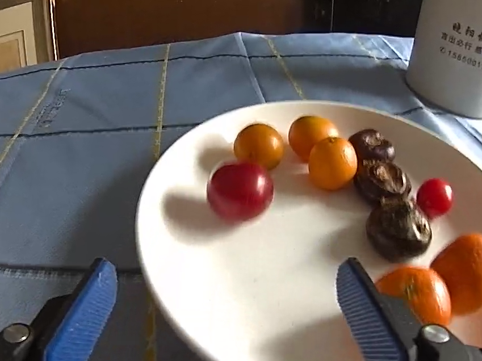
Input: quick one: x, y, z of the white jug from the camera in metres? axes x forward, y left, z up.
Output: (0.290, -0.281, 0.197)
